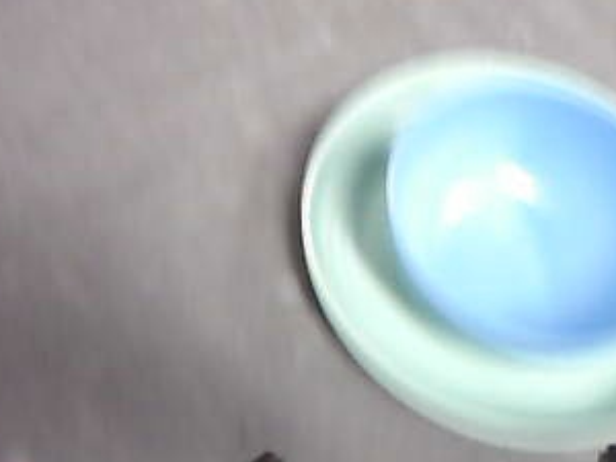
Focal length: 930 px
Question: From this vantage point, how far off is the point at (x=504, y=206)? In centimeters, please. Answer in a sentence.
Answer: The z-distance from the camera to the point at (x=504, y=206) is 44.3 cm.

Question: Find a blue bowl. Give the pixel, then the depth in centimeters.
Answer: (x=536, y=218), 44.0 cm

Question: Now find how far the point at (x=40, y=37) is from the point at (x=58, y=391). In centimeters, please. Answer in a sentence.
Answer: The direct distance between the point at (x=58, y=391) and the point at (x=40, y=37) works out to 17.6 cm.

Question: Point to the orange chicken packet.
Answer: I can't find the orange chicken packet in this picture.

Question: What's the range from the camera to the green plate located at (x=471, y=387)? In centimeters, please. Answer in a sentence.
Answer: In this image, the depth of the green plate located at (x=471, y=387) is roughly 38.9 cm.

